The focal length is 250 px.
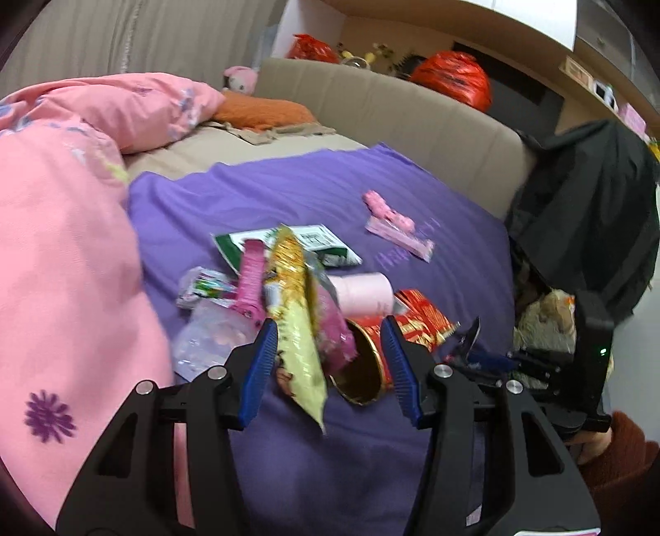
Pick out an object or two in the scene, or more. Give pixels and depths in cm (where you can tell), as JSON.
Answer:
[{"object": "red cup", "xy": [367, 367]}, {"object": "long yellow wrapper", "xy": [295, 317], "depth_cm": 17.0}]

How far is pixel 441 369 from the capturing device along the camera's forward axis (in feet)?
0.24

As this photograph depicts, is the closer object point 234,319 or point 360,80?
point 234,319

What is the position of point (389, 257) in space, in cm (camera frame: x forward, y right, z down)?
(36.2, 9.1, -0.8)

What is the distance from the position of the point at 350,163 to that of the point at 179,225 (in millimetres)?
527

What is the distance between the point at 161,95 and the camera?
41.4 centimetres

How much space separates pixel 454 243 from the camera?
0.46m

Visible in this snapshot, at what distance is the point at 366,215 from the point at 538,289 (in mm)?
1010

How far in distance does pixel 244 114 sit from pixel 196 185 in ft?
1.61

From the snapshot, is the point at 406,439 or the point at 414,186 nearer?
the point at 406,439

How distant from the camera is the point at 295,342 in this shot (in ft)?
0.52

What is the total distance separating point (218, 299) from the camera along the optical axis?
0.21 metres

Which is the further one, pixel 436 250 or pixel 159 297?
pixel 436 250

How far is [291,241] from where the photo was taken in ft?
0.71

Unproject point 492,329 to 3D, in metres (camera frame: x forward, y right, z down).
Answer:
(0.294, 0.234, 0.094)

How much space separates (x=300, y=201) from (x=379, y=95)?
0.79 meters

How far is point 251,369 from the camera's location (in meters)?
0.08

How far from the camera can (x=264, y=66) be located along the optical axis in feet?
3.65
